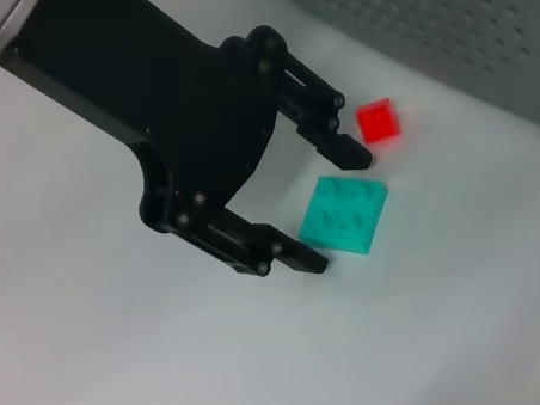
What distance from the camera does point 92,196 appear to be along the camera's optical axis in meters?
0.405

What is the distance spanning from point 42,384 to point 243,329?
0.110 m

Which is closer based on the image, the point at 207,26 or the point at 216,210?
the point at 216,210

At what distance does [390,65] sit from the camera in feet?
1.144

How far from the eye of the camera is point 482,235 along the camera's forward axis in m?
0.285

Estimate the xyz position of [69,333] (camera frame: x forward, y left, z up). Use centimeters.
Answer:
(36.4, 9.8, -6.5)

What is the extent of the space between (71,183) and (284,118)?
0.446ft

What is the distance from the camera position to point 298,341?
0.302 meters

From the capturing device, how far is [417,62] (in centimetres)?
31.8

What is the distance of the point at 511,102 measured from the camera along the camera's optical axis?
286 mm

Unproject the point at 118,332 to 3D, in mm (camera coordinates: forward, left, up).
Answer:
(350, 72, -62)

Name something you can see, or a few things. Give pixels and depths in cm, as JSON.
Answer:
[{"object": "red block", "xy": [378, 120], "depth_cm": 32.4}, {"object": "counter", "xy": [485, 359], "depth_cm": 26.2}, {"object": "storage bin", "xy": [485, 0], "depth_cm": 23.8}, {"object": "teal block", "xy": [343, 212], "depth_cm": 31.0}]

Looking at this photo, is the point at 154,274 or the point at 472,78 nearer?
the point at 472,78

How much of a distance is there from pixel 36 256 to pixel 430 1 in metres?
0.255

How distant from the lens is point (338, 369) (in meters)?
0.288

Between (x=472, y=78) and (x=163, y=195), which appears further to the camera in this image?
(x=472, y=78)

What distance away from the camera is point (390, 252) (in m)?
0.301

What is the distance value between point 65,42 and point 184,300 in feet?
0.516
